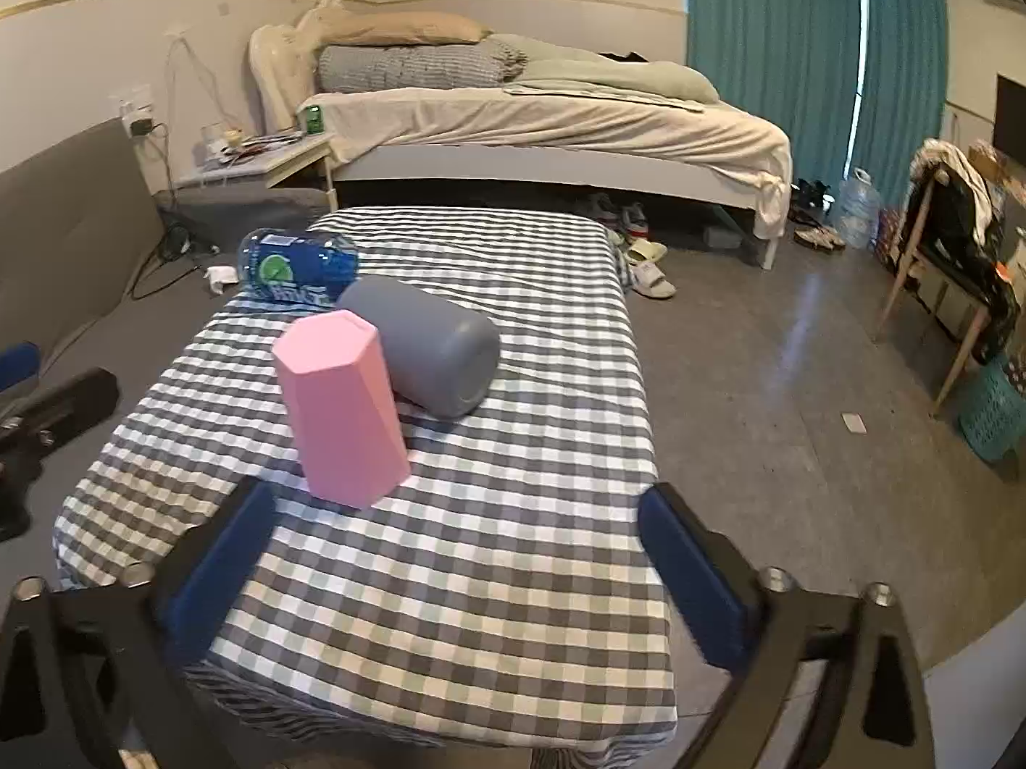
**Question:** Which side edge of the image is the pink hexagonal cup not close to, left or right?
**Answer:** right

**Question:** If you read the photo like a line of Hebrew text, does the pink hexagonal cup come after or before the middle?
**Answer:** after

